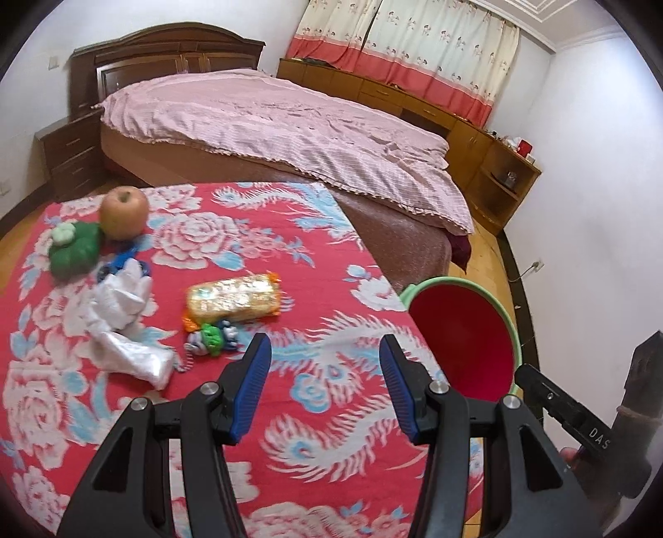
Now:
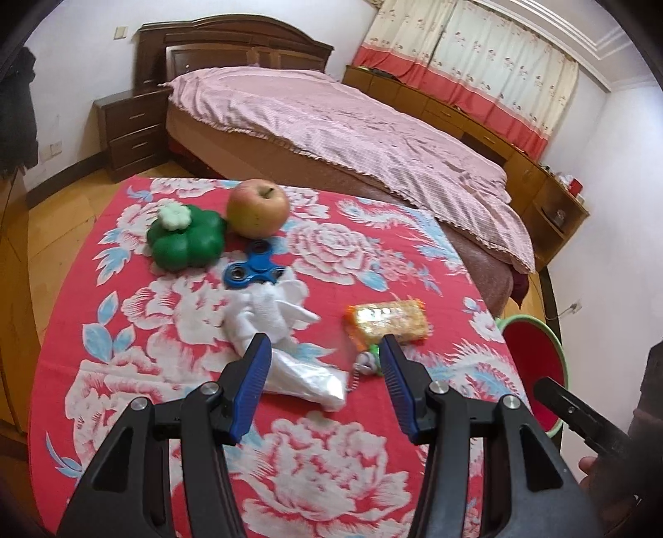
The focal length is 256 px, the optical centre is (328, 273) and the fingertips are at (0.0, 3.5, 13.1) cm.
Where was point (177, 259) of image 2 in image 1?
[63, 269]
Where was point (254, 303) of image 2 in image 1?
[97, 294]
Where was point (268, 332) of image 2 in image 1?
[107, 318]
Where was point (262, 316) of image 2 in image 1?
[101, 304]
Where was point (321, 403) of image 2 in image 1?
[148, 381]
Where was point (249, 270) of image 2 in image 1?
[114, 268]
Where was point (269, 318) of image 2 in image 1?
[105, 305]
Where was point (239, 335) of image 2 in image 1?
[90, 323]
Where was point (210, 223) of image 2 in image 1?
[92, 233]
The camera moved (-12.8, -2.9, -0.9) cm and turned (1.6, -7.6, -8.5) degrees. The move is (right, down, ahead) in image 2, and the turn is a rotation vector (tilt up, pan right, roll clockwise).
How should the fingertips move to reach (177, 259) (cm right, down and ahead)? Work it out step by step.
In image 1: (63, 269)
Lens distortion: too large to triangulate
Depth ≈ 22.0 cm
Right of the camera ≈ -14.8 cm
Down from the camera ≈ -1.4 cm
From the fingertips = (right, down, depth) − fingertips = (-14.8, -1.4, 22.0) − (0.0, 3.5, 13.1) = (-14.8, -4.9, 8.9) cm
Between the fingers? no
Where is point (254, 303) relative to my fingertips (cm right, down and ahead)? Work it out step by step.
In image 1: (97, 294)
Lens distortion: too large to triangulate
Depth ≈ 19.2 cm
Right of the camera ≈ -5.7 cm
Down from the camera ≈ 2.3 cm
From the fingertips = (right, down, depth) − fingertips = (-5.7, 2.3, 19.2) − (0.0, 3.5, 13.1) = (-5.7, -1.2, 6.1) cm
Between the fingers? no
